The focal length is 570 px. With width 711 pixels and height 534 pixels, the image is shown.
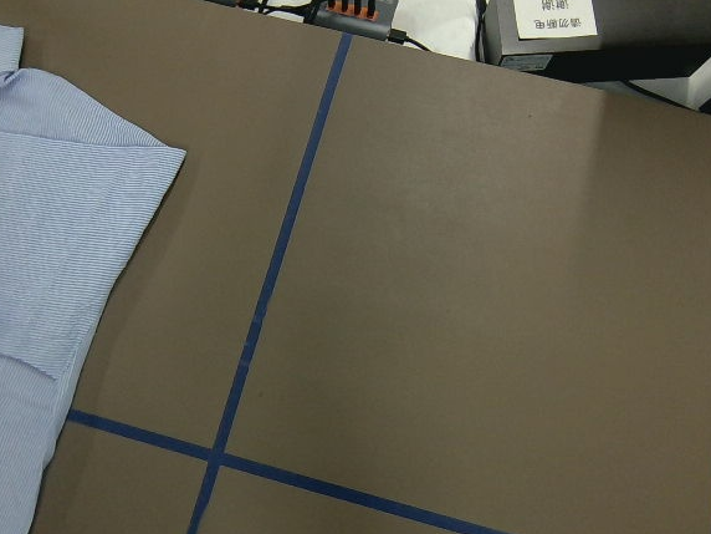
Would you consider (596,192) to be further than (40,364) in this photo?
Yes

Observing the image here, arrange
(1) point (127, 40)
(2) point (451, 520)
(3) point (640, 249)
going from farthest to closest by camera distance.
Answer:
1. (1) point (127, 40)
2. (3) point (640, 249)
3. (2) point (451, 520)

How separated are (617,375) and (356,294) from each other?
0.228 meters

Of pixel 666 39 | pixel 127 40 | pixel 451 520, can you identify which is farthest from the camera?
pixel 666 39

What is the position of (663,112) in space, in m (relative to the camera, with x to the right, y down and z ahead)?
(0.282, -0.142, 0.528)

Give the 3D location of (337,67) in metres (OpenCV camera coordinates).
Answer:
(-0.017, -0.188, 0.538)

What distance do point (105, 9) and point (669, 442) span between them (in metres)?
0.641

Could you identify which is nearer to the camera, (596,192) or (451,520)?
(451,520)

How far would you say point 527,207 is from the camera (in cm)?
51.1

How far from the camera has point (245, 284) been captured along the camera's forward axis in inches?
19.66

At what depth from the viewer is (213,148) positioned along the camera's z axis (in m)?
0.524

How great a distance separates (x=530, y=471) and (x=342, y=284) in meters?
0.215

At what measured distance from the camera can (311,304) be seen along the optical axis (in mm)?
496

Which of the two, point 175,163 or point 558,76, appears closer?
point 175,163

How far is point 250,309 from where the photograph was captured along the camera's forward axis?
1.624 feet

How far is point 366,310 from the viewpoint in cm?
49.4

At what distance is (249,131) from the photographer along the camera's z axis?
527 millimetres

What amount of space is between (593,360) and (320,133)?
0.309m

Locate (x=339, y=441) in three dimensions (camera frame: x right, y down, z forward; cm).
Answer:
(-1.3, 14.2, 47.3)

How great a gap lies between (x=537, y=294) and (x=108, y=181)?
39.4 cm

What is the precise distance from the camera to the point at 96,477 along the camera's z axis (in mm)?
469

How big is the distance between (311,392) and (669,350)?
0.302m

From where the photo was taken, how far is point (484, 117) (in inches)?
20.78
